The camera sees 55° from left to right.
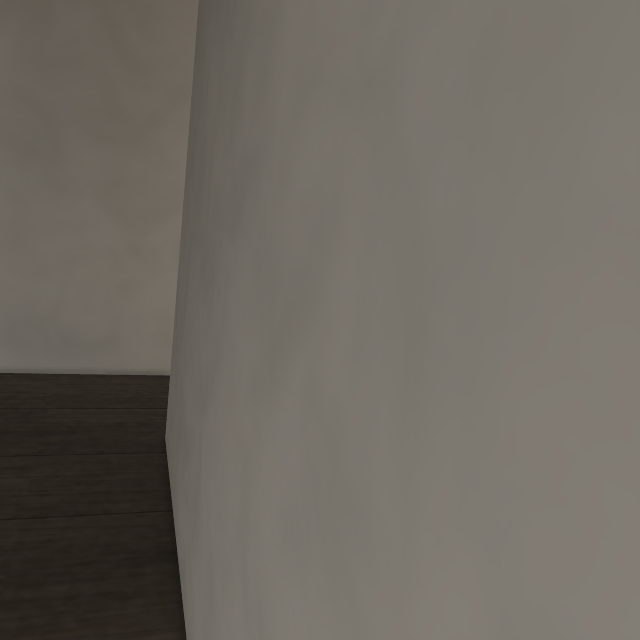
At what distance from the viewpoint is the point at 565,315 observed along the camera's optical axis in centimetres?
30.9

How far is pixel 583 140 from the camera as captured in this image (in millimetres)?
302

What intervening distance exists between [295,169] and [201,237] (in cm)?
97.1

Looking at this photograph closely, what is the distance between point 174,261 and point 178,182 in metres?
0.388

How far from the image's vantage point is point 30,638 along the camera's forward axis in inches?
62.25

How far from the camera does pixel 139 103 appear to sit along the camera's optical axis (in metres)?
2.736

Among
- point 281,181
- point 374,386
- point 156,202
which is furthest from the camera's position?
point 156,202

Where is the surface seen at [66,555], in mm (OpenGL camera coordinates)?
(-783, -728, -1878)

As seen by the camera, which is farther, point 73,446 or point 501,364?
point 73,446

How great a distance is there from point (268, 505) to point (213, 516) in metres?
0.504

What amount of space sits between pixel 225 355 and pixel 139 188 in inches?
73.07

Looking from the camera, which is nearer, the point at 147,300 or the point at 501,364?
the point at 501,364

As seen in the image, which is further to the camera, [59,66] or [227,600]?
[59,66]

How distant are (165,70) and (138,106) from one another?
0.201 metres

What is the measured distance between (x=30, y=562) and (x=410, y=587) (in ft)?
5.739

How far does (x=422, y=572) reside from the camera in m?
0.436

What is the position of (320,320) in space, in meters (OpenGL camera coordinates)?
(0.001, -0.001, -0.681)

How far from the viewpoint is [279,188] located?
888mm

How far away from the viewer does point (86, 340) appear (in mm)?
3027

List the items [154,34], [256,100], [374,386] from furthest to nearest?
[154,34] → [256,100] → [374,386]

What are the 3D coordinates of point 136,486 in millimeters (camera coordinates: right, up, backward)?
(-683, -619, -2261)

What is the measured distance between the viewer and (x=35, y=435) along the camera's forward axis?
2486mm

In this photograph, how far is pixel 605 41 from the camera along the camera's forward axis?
0.291 m
